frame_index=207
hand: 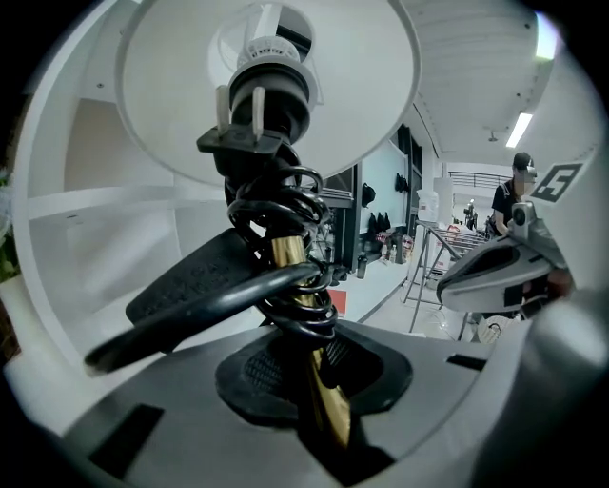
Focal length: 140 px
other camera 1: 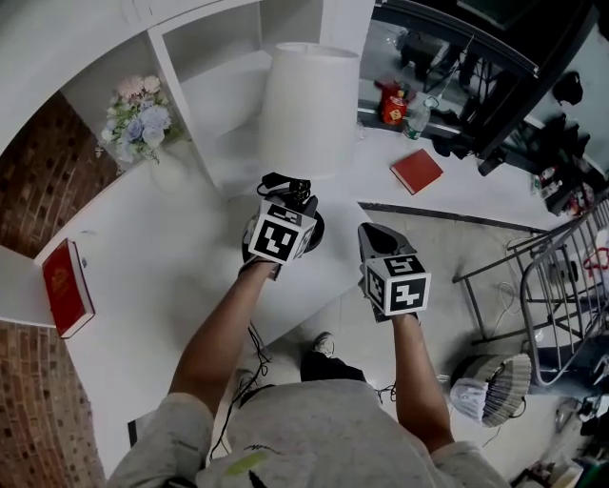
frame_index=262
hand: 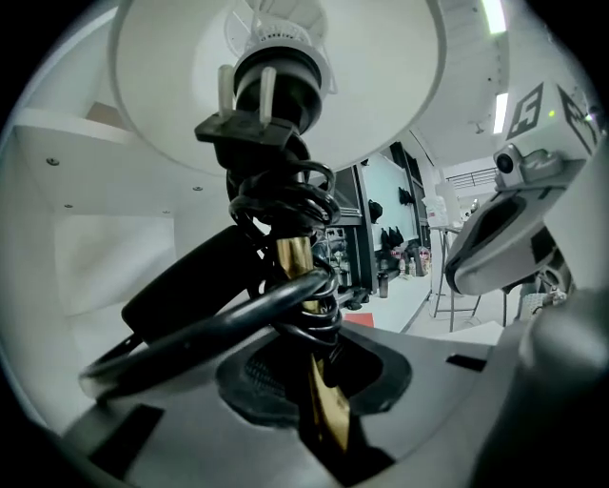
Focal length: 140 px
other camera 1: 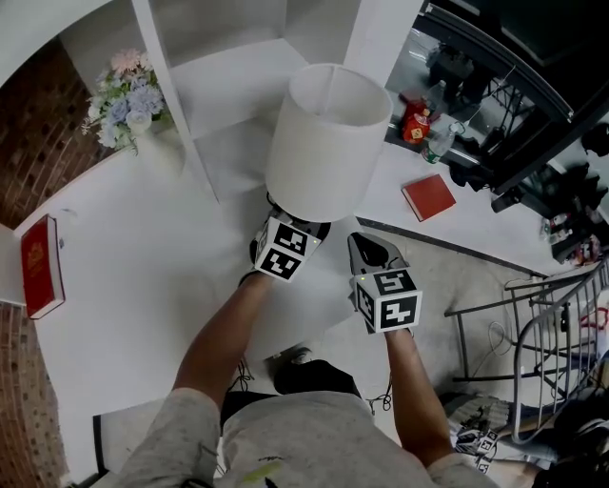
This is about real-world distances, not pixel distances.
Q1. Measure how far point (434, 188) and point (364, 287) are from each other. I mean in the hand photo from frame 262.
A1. About 3.06 meters

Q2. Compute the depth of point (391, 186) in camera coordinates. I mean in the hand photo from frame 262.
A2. About 1.74 meters

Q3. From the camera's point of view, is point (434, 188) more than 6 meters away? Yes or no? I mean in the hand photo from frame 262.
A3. No

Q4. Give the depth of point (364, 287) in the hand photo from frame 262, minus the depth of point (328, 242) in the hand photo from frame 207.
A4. -0.27 meters

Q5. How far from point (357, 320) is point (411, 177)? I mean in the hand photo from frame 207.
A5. About 2.43 meters

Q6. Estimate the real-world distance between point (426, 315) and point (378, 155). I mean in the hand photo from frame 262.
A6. About 2.03 meters

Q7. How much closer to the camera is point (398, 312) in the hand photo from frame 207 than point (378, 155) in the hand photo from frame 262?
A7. 0.36 meters

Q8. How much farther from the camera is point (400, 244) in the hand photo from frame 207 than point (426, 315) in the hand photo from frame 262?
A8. 0.41 meters

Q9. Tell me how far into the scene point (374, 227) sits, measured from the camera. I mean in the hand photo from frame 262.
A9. About 1.39 meters

